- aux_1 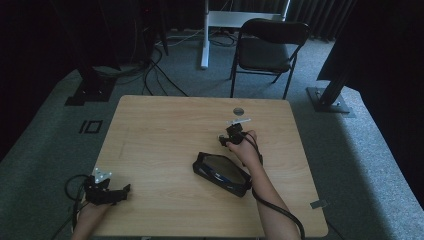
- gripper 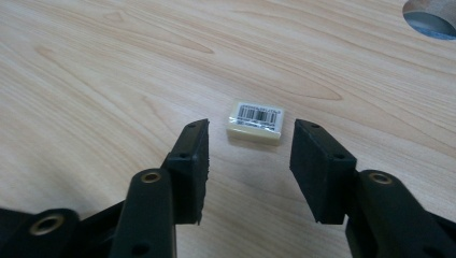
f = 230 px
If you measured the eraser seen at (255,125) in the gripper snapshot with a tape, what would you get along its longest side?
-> 3.2 cm
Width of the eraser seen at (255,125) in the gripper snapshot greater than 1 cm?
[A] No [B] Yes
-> B
